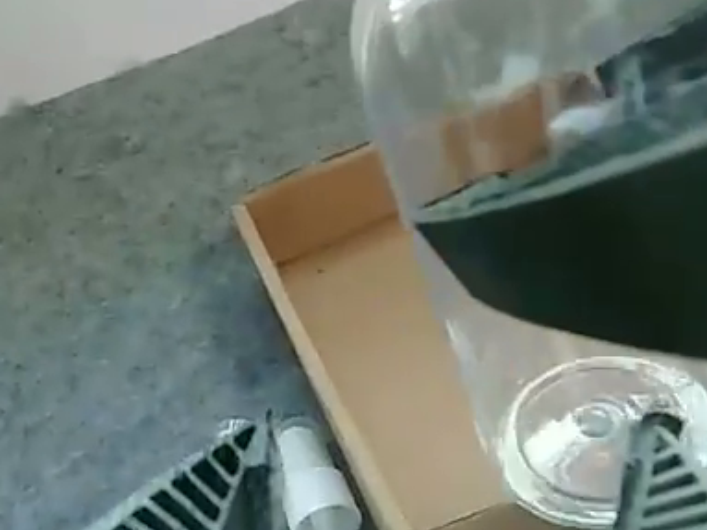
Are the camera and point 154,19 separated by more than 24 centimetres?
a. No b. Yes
b

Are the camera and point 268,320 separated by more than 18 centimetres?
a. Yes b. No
a

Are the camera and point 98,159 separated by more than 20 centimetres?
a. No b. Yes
b

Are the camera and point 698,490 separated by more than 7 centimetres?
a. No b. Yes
b

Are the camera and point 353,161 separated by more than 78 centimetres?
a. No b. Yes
a

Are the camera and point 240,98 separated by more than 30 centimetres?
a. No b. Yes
b

